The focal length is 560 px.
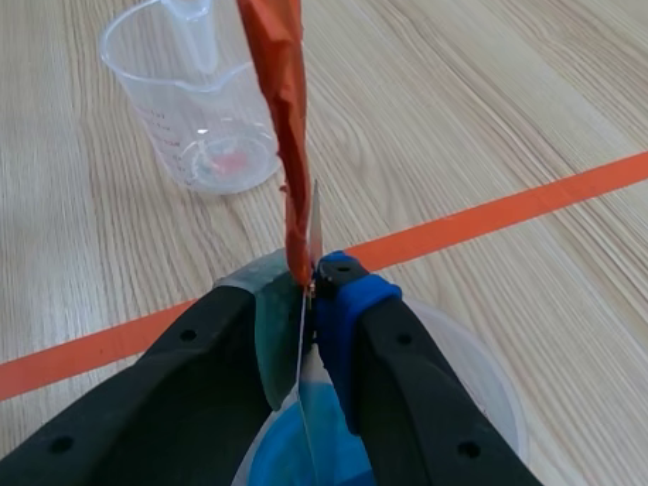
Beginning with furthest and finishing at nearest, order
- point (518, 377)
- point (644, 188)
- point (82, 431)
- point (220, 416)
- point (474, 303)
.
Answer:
point (644, 188) → point (474, 303) → point (518, 377) → point (220, 416) → point (82, 431)

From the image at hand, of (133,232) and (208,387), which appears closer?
(208,387)

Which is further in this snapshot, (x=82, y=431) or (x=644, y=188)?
(x=644, y=188)

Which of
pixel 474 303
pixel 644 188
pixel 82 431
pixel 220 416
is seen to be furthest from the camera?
pixel 644 188

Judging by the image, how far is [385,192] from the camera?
0.325m

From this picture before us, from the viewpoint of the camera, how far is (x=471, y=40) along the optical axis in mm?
418

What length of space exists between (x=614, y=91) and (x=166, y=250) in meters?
0.311

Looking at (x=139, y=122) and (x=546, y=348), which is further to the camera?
(x=139, y=122)

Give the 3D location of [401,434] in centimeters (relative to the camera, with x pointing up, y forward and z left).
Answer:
(-2.6, 7.4, -1.0)

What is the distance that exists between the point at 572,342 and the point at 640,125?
0.176m

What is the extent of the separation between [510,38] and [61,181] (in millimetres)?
331

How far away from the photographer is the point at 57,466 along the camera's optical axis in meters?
0.063

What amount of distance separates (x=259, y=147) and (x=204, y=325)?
24.1cm

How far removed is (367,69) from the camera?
402 millimetres

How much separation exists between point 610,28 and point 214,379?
44.6 centimetres

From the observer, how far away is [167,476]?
0.077m

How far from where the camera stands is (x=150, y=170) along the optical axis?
353 millimetres

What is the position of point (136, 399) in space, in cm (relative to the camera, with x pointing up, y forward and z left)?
(-2.0, 7.3, 2.4)

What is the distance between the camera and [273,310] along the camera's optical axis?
107 millimetres

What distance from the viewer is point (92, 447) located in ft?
0.214

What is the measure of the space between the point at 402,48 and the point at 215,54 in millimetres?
148

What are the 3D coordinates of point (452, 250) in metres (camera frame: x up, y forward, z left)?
(-0.004, 0.295, -0.069)

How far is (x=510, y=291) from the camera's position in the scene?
0.904ft
